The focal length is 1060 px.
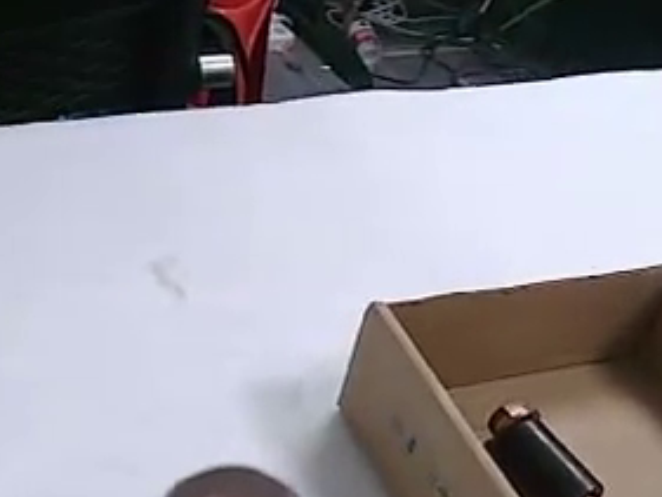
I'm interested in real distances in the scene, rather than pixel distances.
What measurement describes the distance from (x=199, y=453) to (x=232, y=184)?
169 mm

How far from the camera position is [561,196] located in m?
0.541

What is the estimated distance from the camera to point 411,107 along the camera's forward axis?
0.586 metres

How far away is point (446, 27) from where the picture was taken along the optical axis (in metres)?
2.612

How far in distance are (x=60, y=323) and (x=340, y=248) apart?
13.2 centimetres

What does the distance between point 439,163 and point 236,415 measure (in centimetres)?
21.6

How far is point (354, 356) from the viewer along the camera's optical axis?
1.214 feet

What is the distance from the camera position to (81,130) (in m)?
0.508

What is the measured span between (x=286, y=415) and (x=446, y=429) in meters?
0.077

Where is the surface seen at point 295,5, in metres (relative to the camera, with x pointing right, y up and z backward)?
(-0.089, 0.586, -2.683)

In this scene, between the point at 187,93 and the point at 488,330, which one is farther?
the point at 187,93

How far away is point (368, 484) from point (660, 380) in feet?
0.475

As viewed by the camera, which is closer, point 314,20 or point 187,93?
point 187,93

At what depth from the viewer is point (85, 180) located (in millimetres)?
476

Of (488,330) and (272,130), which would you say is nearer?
(488,330)

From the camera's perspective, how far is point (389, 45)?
249.0 centimetres

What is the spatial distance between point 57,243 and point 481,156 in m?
0.229

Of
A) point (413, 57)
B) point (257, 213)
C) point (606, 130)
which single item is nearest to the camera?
point (257, 213)

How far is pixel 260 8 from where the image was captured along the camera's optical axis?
5.282ft

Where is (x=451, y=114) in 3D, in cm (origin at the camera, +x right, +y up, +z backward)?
(6.4, 7.1, -58.8)

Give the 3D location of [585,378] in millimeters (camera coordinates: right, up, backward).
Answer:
(101, -52, -427)

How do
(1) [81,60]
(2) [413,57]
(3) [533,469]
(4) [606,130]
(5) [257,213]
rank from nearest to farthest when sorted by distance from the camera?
(3) [533,469], (5) [257,213], (4) [606,130], (1) [81,60], (2) [413,57]

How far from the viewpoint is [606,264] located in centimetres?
50.1
